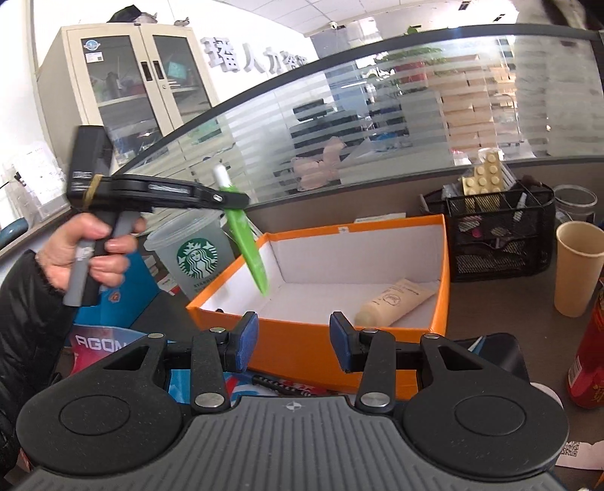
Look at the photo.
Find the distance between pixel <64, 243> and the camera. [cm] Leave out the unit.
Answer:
19.0
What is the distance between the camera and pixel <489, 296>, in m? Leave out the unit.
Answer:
0.307
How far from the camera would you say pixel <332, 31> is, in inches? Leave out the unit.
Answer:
149.6
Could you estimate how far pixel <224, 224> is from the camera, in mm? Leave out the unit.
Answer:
495
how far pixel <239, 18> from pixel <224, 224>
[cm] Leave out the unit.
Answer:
316.3
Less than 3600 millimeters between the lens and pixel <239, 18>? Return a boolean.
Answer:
True
